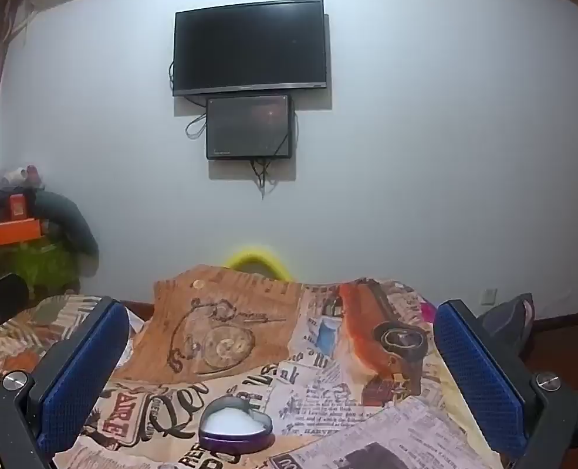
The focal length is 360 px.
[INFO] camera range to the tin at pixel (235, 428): 0.45 meters
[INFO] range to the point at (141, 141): 1.70 meters
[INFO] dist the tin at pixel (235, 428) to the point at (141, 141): 1.60 meters
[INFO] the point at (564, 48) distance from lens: 1.38 meters
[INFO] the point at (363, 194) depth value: 1.66 meters
